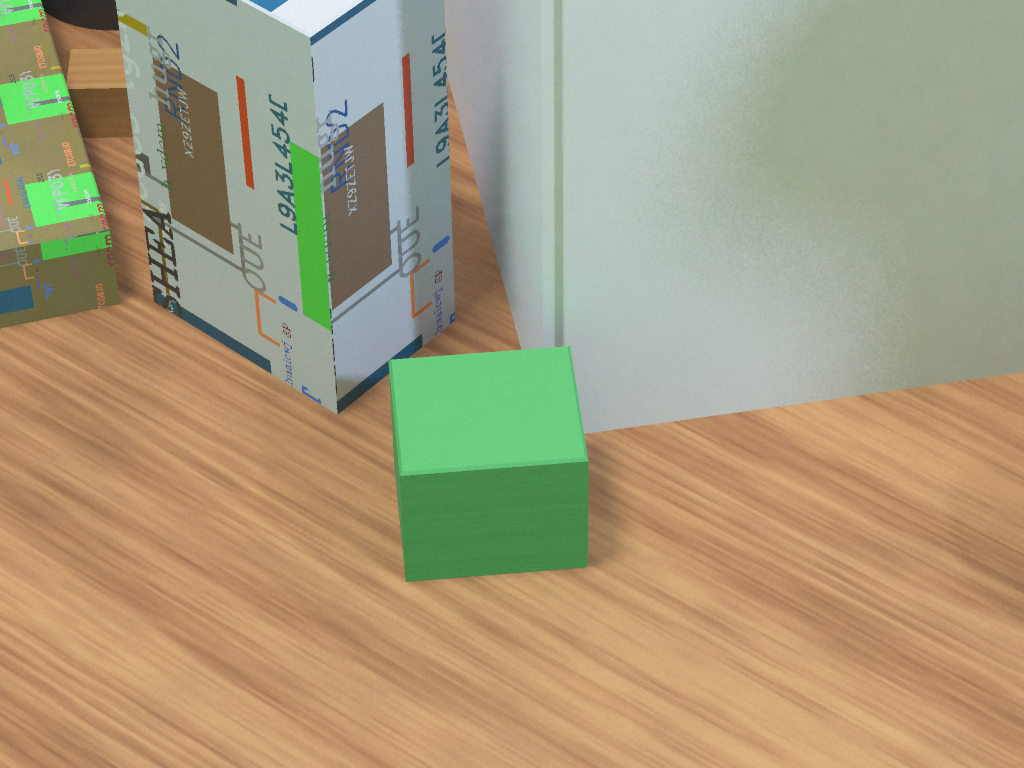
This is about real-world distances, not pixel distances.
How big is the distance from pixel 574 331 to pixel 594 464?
1.98 inches

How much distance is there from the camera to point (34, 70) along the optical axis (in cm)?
111.8

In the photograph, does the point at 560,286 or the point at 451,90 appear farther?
the point at 451,90

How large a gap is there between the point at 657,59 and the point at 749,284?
10.3cm

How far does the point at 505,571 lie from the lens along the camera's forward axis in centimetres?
98.7

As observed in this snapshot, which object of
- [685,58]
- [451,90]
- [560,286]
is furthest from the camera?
[451,90]

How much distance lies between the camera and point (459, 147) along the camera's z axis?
1141 mm

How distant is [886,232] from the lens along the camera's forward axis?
994mm

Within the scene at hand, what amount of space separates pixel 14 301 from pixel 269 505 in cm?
12.8

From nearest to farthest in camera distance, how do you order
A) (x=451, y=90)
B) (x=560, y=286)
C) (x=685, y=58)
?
(x=685, y=58)
(x=560, y=286)
(x=451, y=90)

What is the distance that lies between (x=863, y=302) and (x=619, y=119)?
0.406 ft

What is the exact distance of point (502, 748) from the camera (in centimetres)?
93.8

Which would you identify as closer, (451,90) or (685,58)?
(685,58)

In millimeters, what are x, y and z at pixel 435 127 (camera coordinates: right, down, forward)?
(-25, -84, 1005)

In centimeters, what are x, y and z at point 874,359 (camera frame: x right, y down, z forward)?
(12.2, -0.8, 103.4)

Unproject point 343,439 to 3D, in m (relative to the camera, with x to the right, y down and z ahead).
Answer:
(-0.057, 0.019, 1.033)

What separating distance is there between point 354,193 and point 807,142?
0.15 meters

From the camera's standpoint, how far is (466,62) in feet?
3.63

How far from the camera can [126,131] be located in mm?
1145

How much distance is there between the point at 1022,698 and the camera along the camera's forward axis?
0.95m

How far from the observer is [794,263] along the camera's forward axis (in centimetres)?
99.6

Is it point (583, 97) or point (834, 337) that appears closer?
point (583, 97)

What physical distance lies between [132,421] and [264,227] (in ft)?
0.29
